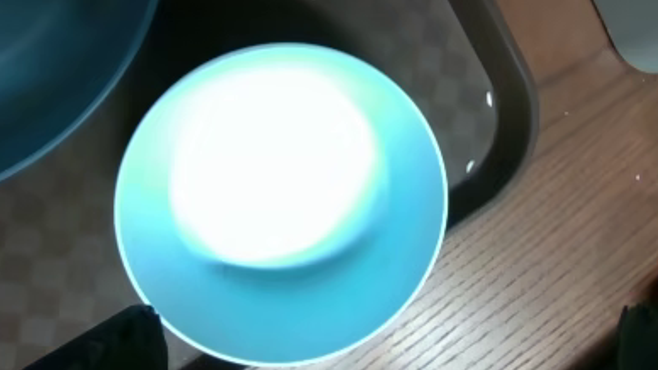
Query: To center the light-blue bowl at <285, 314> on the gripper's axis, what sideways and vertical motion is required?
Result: 0.04 metres left / 0.09 metres down.
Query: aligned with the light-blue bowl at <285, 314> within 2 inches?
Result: No
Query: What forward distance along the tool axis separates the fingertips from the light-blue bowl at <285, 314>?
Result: 0.10 metres forward.
